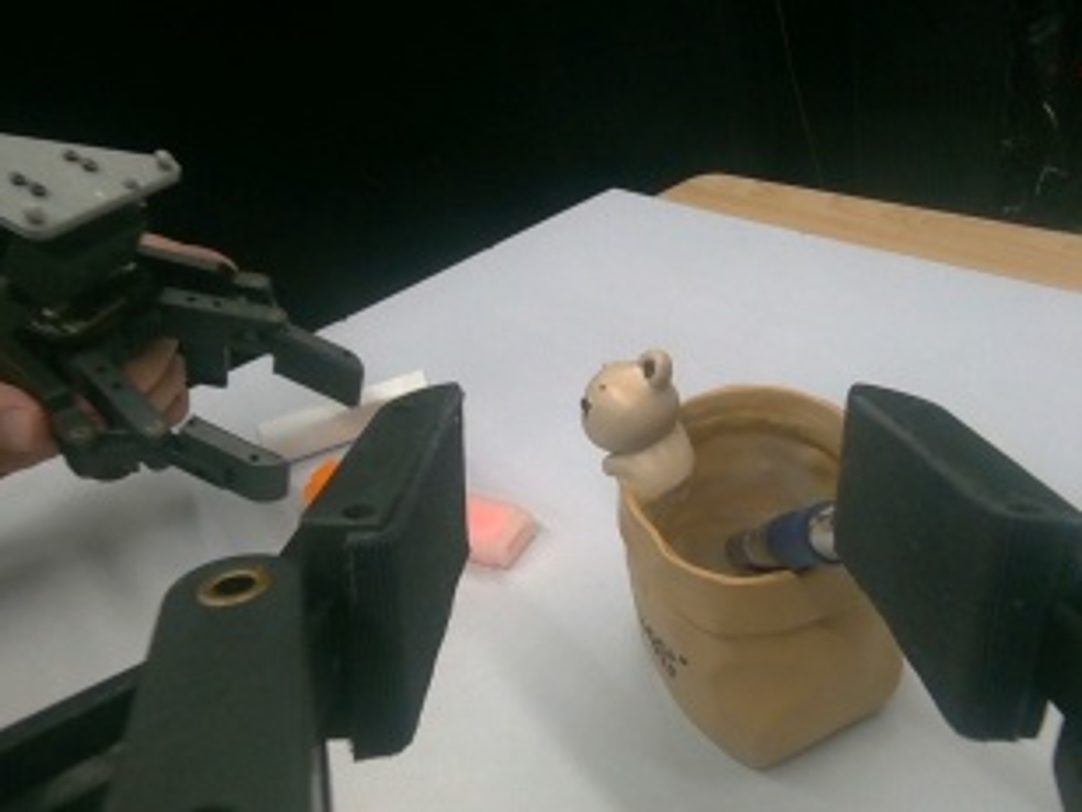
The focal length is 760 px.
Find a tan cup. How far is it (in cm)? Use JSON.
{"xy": [775, 645], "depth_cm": 17.7}
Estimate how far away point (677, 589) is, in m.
0.180
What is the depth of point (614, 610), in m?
0.266
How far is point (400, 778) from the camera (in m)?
0.229
